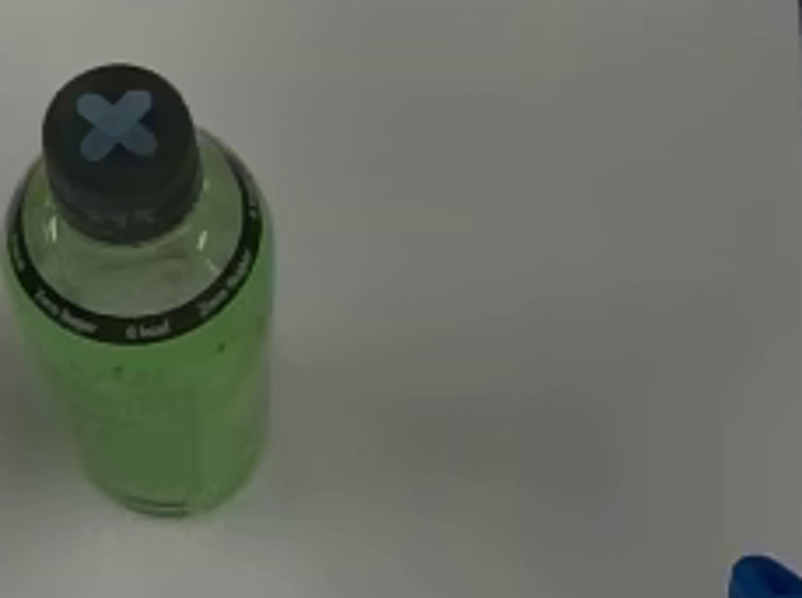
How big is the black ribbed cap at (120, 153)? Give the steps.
Actual size ≈ 3.5 cm
Edges: (120, 68), (120, 243)
Apparent size = 243 - 68 = 175 px
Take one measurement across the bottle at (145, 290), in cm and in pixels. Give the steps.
Actual size ≈ 5.9 cm
Edges: (8, 290), (271, 290)
Apparent size = 271 - 8 = 263 px
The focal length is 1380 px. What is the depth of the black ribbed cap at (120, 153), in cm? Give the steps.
Depth = focal length × actual size / apparent size = 1380 × 3.5 / 175 = 27.6 cm
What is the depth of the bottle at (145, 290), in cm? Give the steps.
Depth = focal length × actual size / apparent size = 1380 × 5.9 / 263 = 31.0 cm
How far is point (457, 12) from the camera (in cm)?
52.1
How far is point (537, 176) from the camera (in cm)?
49.1
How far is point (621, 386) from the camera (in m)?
0.457
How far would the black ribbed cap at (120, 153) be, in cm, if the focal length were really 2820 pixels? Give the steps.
Depth = focal length × actual size / apparent size = 2820 × 3.5 / 175 = 56.4 cm
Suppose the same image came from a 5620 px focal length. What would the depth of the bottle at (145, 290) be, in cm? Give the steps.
Depth = focal length × actual size / apparent size = 5620 × 5.9 / 263 = 126.1 cm
